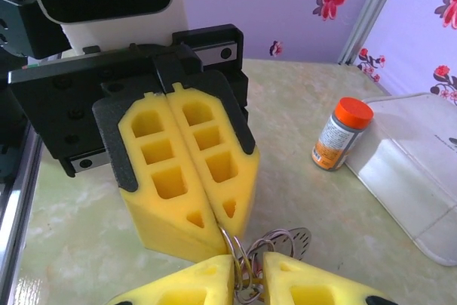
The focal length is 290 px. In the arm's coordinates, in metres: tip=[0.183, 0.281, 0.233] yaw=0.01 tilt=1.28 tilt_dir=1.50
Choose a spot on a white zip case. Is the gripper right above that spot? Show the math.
White zip case: pixel (422, 189)
Going straight down, the gripper lands: below the image
Gap right in the image ≈ 0.271 m
Gap up in the image ≈ 0.202 m
Image right, in the arm's axes = (cos(yaw), sin(yaw)) = (cos(0.01), sin(0.01)) = (1.000, 0.010)
Image up, in the arm's axes = (-sin(yaw), cos(yaw)) = (-0.010, 1.000)
Move = gap right × image right + gap up × image up = 0.271 × (1.000, 0.010) + 0.202 × (-0.010, 1.000) = (0.269, 0.205) m
Goal = tip + move = (0.183, 0.281) + (0.269, 0.205) = (0.452, 0.486) m
Distance to move = √(0.269² + 0.205²) = 0.338 m
Lined up (within 0.02 m)? 0.338 ≥ 0.02, so no
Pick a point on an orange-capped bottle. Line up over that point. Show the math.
Orange-capped bottle: pixel (341, 133)
Going straight down, the gripper lands: below the image
Gap right in the image ≈ 0.174 m
Gap up in the image ≈ 0.283 m
Image right, in the arm's axes = (cos(yaw), sin(yaw)) = (cos(0.01), sin(0.01)) = (1.000, 0.010)
Image up, in the arm's axes = (-sin(yaw), cos(yaw)) = (-0.010, 1.000)
Move = gap right × image right + gap up × image up = 0.174 × (1.000, 0.010) + 0.283 × (-0.010, 1.000) = (0.171, 0.285) m
Goal = tip + move = (0.183, 0.281) + (0.171, 0.285) = (0.354, 0.566) m
Distance to move = √(0.171² + 0.285²) = 0.332 m
Lined up to begin with (within 0.02 m)? 0.332 ≥ 0.02, so no
